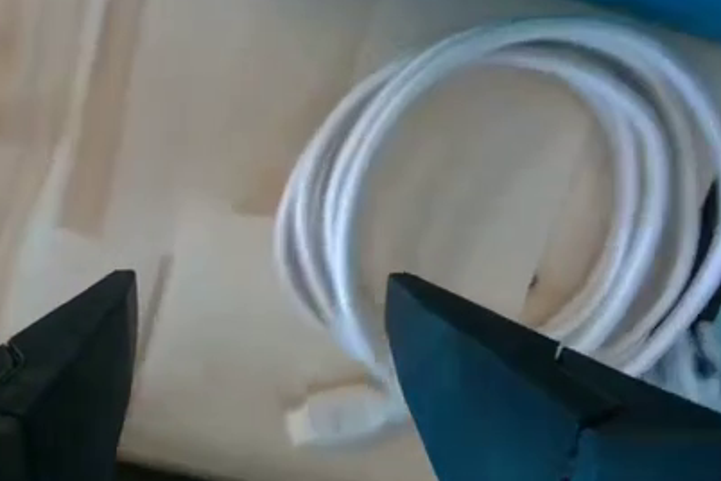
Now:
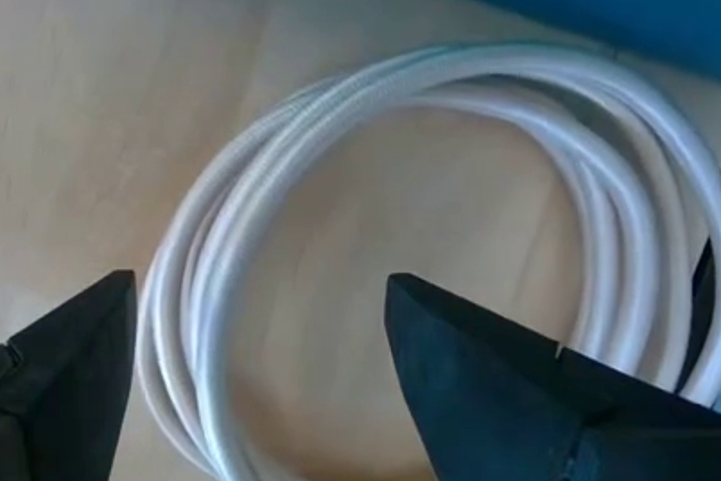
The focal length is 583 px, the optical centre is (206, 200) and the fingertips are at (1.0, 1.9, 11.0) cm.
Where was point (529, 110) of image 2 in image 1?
[572, 66]
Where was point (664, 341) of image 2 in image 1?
[677, 245]
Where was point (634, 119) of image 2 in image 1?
[656, 74]
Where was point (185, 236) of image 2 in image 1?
[316, 165]
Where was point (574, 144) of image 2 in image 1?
[607, 92]
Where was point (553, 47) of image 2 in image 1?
[591, 20]
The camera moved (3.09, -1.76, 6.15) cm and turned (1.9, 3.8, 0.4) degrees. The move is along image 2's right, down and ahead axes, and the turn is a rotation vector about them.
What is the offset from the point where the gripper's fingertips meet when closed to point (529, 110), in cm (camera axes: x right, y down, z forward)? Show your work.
Same point in image 1: (572, 66)
Lens distortion: small, but the shift is too small to rely on once the turn is undone
Depth ≈ 14.5 cm
Right of the camera = (x - centre x) × depth / focal length = (529 - 206) × 14.5 / 583 = 8.0 cm
Down from the camera = (y - centre y) × depth / focal length = (110 - 200) × 14.5 / 583 = -2.2 cm
Offset = (right, down, depth) - fingertips = (8.0, -2.2, 14.5) - (1.0, 1.9, 11.0) = (7.0, -4.1, 3.5) cm
Between the fingers? no
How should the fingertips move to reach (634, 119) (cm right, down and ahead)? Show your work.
Same point in image 1: (656, 74)
Lens distortion: small
Corrected for the turn = (656, 74) rotated by (-1.9, -3.8, -0.4) degrees = (594, 97)
Parallax in x = 594 - 634 = -40 px
Pixels from centre = 594 - 206 = 388 px
Depth = (focal length × move right - pixels from centre × move ahead) / parallax = (583 × 3.09 - 388 × 6.15) / (-40) = (1801.47 - 2386.2) / (-40) = -584.73 / (-40) = 14.6 cm
Right of the camera = (x - centre x) × depth / focal length = (634 - 206) × 14.6 / 583 = 10.7 cm
Down from the camera = (y - centre y) × depth / focal length = (119 - 200) × 14.6 / 583 = -2.0 cm
Offset = (right, down, depth) - fingertips = (10.7, -2.0, 14.6) - (1.0, 1.9, 11.0) = (9.7, -3.9, 3.6) cm
Between the fingers? no
